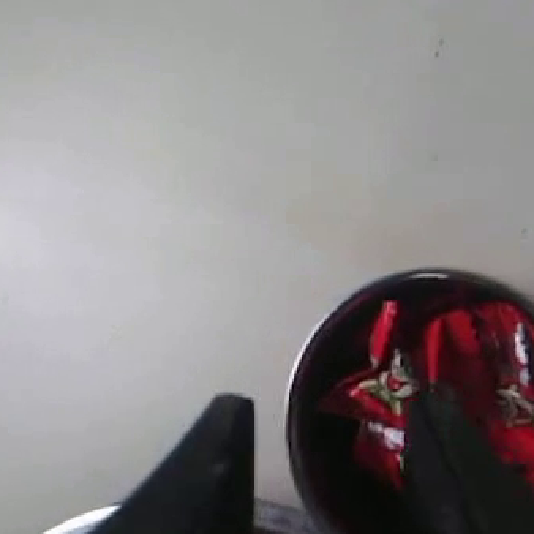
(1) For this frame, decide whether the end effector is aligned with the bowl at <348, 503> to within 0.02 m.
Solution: no
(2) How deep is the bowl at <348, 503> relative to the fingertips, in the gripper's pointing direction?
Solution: 4.1 cm ahead.
